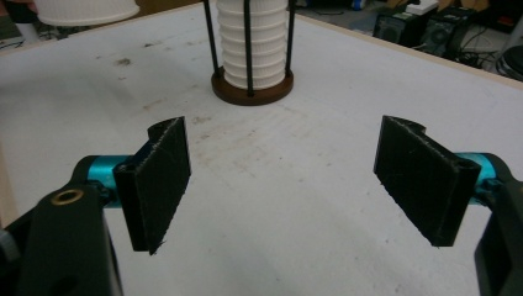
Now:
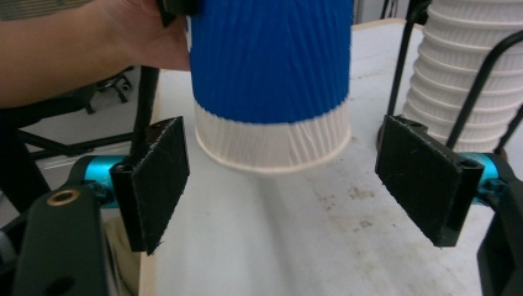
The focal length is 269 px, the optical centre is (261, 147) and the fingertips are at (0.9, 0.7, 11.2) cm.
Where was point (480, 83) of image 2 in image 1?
[248, 35]
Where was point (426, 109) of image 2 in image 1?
[230, 59]
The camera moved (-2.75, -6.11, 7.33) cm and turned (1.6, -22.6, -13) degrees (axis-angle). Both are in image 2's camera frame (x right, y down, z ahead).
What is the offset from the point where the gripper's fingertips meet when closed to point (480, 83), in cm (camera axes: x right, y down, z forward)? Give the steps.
Match in image 1: (248, 35)
Lens distortion: small
Corrected for the turn = (248, 35) rotated by (-1.6, 22.6, 13) degrees = (384, 48)
Shift in x = 384 − 480 = -96 px
Pixels from centre = 384 − 261 = 123 px
Depth = (focal length × move right − pixels from centre × move ahead) ÷ shift = (269 × (-2.75) − 123 × 7.33) ÷ (-96) = (-739.75 − 901.59) ÷ (-96) = -1641.34 ÷ (-96) = 17.1 cm
Right of the camera ≈ 14.1 cm
Down from the camera ≈ -4.1 cm
Offset = (right, down, depth) − fingertips = (14.1, -4.1, 17.1) − (0.9, 0.7, 11.2) = (13.2, -4.8, 5.9) cm
Would closing now pinch that exact spot? no
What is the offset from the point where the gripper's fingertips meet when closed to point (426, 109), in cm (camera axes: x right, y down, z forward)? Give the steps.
Match in image 1: (230, 59)
Lens distortion: small
Corrected for the turn = (230, 59) rotated by (-1.6, 22.6, 13) degrees = (358, 71)
Shift in x = 358 − 426 = -68 px
Pixels from centre = 358 − 261 = 97 px
Depth = (focal length × move right − pixels from centre × move ahead) ÷ shift = (269 × (-2.75) − 97 × 7.33) ÷ (-68) = (-739.75 − 711.01) ÷ (-68) = -1450.76 ÷ (-68) = 21.3 cm
Right of the camera ≈ 13.2 cm
Down from the camera ≈ -3.1 cm
Offset = (right, down, depth) − fingertips = (13.2, -3.1, 21.3) − (0.9, 0.7, 11.2) = (12.3, -3.8, 10.1) cm
Would closing now pinch that exact spot? no
